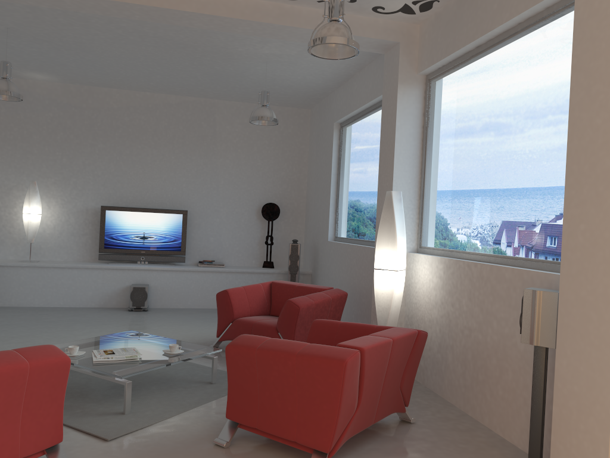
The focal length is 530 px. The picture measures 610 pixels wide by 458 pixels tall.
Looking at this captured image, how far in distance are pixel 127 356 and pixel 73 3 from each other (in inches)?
124

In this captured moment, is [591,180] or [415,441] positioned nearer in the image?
[591,180]

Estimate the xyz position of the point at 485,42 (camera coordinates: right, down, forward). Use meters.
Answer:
(1.49, -1.54, 4.34)

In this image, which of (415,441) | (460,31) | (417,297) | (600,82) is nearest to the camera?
(600,82)

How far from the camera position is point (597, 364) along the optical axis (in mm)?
2695

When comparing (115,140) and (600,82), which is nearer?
(600,82)

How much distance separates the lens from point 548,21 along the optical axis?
365 centimetres

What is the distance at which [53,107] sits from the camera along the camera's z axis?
8.46m

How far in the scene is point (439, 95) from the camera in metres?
5.12

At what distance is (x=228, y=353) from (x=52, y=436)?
42.5 inches

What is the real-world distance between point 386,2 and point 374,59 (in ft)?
5.40

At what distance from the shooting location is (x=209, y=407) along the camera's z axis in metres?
4.04

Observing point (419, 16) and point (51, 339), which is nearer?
point (419, 16)

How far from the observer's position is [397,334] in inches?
137

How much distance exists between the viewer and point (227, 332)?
569 cm

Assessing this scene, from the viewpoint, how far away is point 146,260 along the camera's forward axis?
28.3ft

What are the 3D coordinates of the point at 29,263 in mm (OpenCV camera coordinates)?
(-4086, 517, 7835)

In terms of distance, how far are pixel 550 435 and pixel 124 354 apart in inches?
123

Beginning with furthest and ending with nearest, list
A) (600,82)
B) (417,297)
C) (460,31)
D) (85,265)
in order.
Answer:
(85,265), (417,297), (460,31), (600,82)

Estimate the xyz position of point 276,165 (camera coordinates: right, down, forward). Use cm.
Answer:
(-51, -113, 937)

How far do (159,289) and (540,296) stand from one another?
643 cm

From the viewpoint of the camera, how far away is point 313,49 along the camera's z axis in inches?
155

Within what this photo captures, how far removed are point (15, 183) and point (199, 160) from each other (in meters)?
2.89
